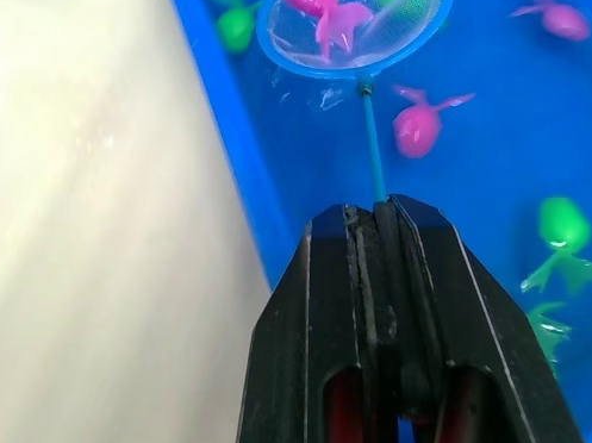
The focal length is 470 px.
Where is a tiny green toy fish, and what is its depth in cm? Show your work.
Pixel: (564, 226)
Endpoints: (568, 289), (575, 204)
Span in the image = √((575 − 568)² + (289 − 204)²) = 85 px
Physical span ≈ 3.2 cm
Distance = focal length × physical span ÷ span in the image = 470 × 3.2 ÷ 85 = 17.7 cm
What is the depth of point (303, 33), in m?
0.17
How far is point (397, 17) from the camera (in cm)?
17.4
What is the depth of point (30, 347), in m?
0.18
